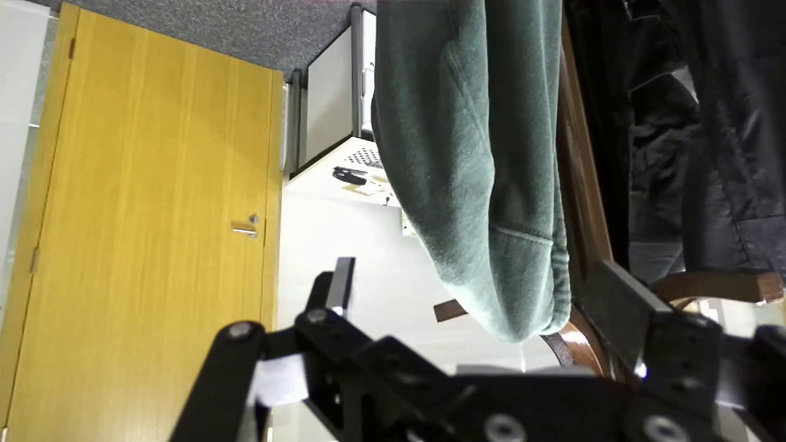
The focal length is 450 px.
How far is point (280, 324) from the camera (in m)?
1.995
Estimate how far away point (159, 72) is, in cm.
202.8
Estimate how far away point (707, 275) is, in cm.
26.5
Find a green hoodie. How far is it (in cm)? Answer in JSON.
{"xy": [457, 204], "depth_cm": 23.8}
